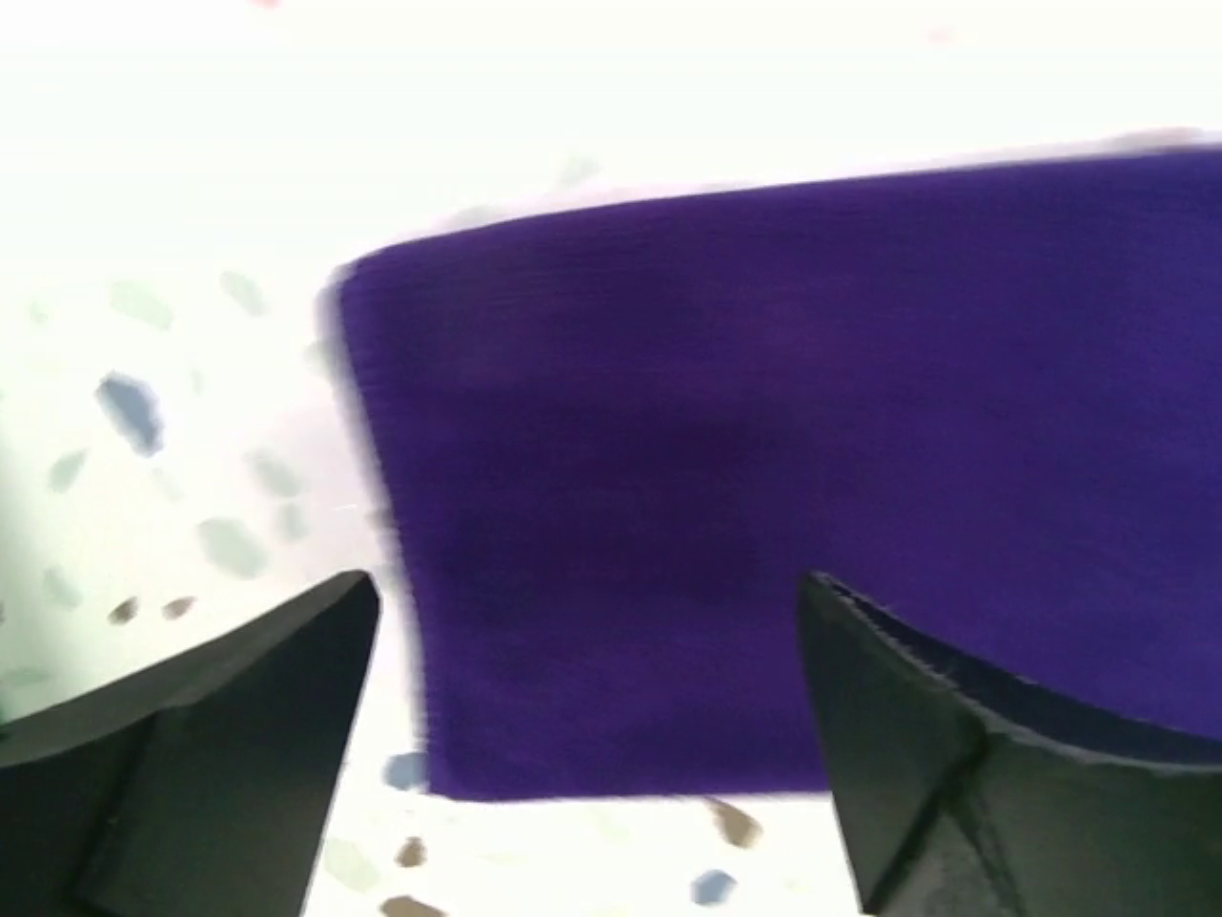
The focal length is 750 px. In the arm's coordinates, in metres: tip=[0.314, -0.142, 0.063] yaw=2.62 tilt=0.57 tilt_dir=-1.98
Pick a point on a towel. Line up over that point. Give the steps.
Towel: at (930, 390)
Going straight down, the gripper lands at: (596, 531)
Offset right in the image ~ 0.074 m
Offset up in the image ~ 0.036 m
Image right, in the arm's axes = (cos(yaw), sin(yaw)) = (cos(2.62), sin(2.62)) = (-0.867, 0.498)
Image up, in the arm's axes = (-sin(yaw), cos(yaw)) = (-0.498, -0.867)
Move = offset right * image right + offset up * image up = 0.074 * (-0.867, 0.498) + 0.036 * (-0.498, -0.867) = (-0.082, 0.006) m
Target = tip + move = (0.314, -0.142) + (-0.082, 0.006) = (0.232, -0.136) m
Distance to move = sqrt((-0.082)**2 + 0.006**2) = 0.082 m
Lined up before the move (within 0.02 m)? 0.082 >= 0.02, so no
